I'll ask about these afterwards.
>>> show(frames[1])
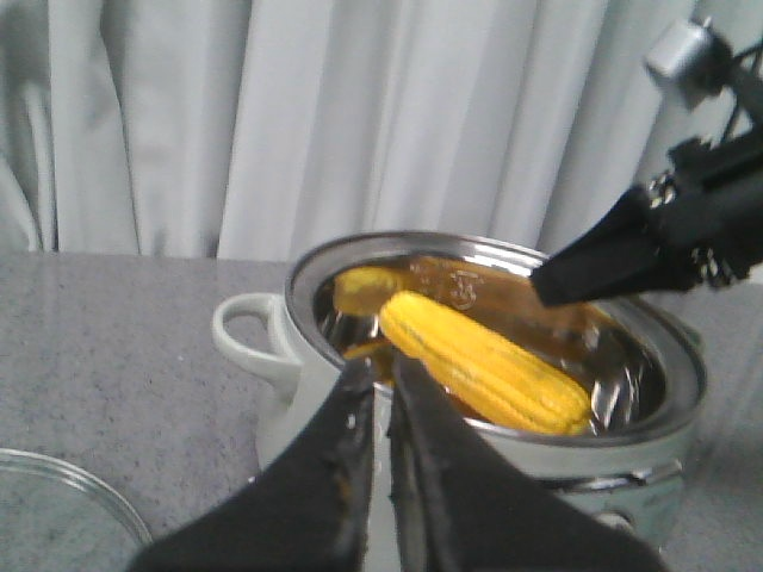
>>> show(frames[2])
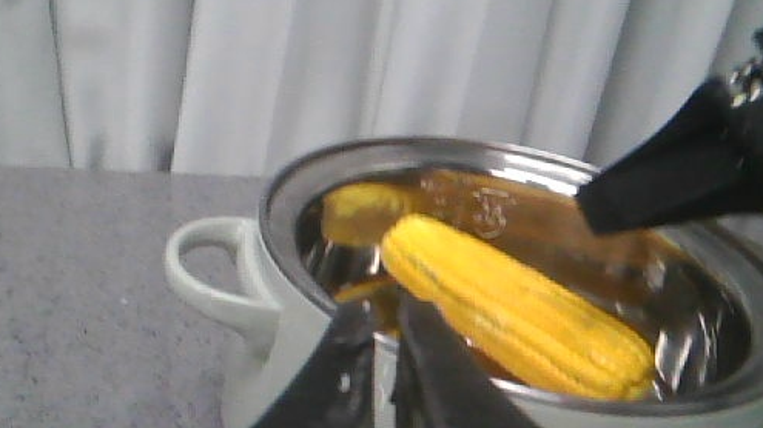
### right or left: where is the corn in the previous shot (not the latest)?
Right.

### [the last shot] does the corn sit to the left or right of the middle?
Right.

